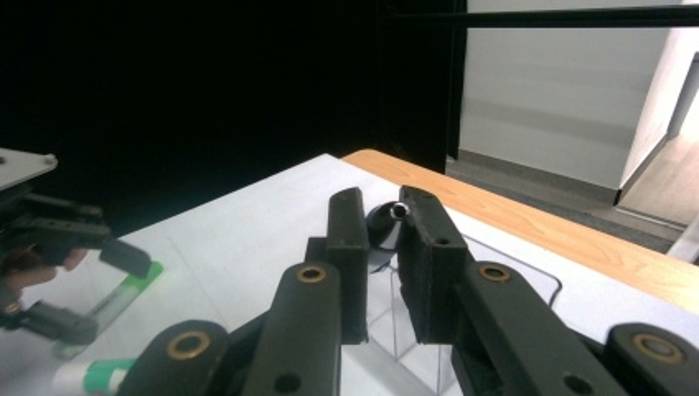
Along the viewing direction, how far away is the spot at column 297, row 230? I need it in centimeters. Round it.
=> approx. 46 cm
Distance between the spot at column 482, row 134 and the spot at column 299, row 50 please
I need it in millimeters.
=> approx. 1095 mm
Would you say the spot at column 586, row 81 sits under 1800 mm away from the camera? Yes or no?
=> yes
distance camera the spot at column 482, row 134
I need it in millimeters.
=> approx. 1820 mm
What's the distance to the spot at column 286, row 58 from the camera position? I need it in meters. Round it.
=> approx. 1.10 m
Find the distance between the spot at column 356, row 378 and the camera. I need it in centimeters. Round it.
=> approx. 28 cm
